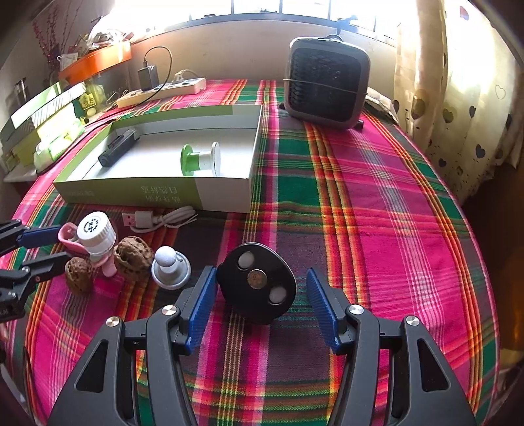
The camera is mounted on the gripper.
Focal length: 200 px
true width of the black three-button disc located at (256, 283) (cm) ... 4.5
Euclidean the black three-button disc located at (256, 283)–the white knob located at (170, 267) (cm) ... 5.2
deeper object, the plaid tablecloth located at (377, 229) vs the black three-button disc located at (256, 283) ... plaid tablecloth
the white knob located at (170, 267) depth from viewpoint (cm) ... 10.9
